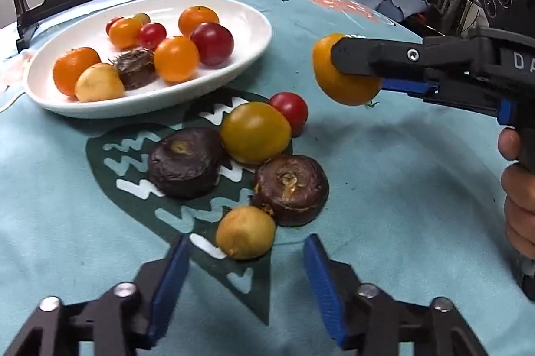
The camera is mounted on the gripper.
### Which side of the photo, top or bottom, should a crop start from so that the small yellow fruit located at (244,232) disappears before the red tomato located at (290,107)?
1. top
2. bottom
2

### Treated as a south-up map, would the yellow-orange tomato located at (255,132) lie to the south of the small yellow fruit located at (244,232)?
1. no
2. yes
2

